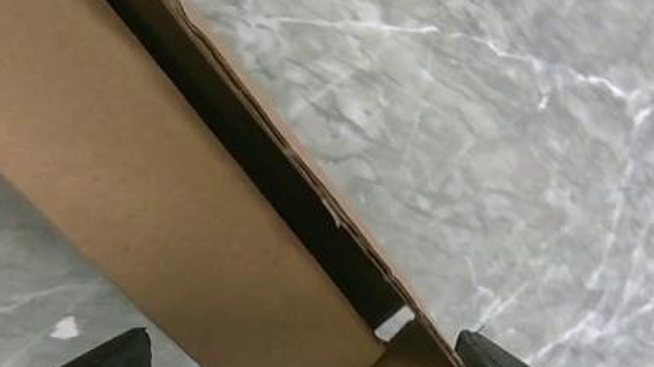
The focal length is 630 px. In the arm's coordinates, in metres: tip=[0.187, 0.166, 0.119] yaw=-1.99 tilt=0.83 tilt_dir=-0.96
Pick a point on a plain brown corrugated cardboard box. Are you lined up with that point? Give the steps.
Plain brown corrugated cardboard box: at (21, 13)
Spot straight below the gripper: (301, 347)
Error right in the picture ≈ -0.056 m
Error up in the picture ≈ 0.069 m
Picture right, in the arm's axes = (cos(yaw), sin(yaw)) = (cos(-1.99), sin(-1.99)) = (-0.407, -0.913)
Picture up, in the arm's axes = (-sin(yaw), cos(yaw)) = (0.913, -0.407)
Move = error right × picture right + error up × picture up = -0.056 × (-0.407, -0.913) + 0.069 × (0.913, -0.407) = (0.086, 0.023) m
Target = tip + move = (0.187, 0.166) + (0.086, 0.023) = (0.273, 0.189) m
Distance to move = √(0.086² + 0.023²) = 0.089 m
Lined up (within 0.02 m)? 0.089 ≥ 0.02, so no
